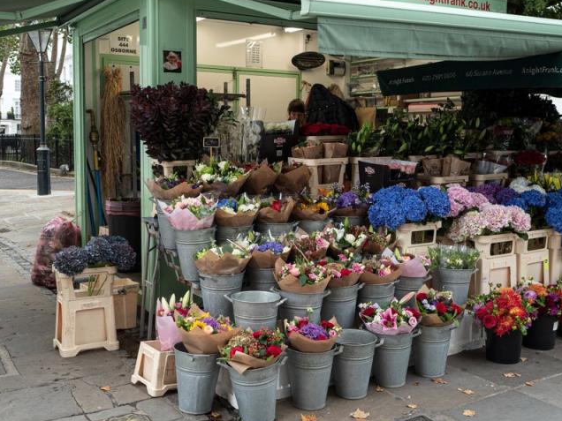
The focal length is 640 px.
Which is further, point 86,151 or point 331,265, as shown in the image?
point 86,151

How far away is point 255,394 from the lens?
3.87 metres

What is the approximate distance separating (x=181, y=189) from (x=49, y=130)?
59.0 ft

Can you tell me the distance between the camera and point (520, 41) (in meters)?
5.07

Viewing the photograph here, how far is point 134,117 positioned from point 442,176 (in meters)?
2.94

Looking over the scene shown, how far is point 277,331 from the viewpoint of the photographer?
4.06m

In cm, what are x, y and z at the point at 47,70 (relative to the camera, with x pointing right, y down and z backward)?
(-881, -530, -2371)

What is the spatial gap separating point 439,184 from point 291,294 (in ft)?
7.84

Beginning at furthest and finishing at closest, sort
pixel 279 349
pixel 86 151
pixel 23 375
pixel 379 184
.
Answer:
pixel 86 151 → pixel 379 184 → pixel 23 375 → pixel 279 349

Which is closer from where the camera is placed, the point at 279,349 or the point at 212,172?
the point at 279,349

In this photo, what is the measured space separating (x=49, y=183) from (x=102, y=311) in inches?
433

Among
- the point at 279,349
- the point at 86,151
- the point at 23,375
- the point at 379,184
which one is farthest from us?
the point at 86,151

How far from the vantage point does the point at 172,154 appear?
17.7ft

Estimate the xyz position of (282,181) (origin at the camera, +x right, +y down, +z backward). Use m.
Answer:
(0.01, -0.24, -5.34)

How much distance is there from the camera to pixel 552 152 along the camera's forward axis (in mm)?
7408

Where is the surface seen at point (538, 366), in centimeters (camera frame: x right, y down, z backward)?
(198, 120, -500)

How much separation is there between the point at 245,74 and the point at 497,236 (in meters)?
4.09

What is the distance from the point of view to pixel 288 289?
4.19m

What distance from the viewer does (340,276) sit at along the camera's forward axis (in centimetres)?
438

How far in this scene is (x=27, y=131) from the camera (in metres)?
23.2

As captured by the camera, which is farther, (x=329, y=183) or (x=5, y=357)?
(x=329, y=183)

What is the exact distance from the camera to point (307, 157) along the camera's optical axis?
5954 millimetres

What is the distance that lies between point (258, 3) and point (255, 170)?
1313 millimetres
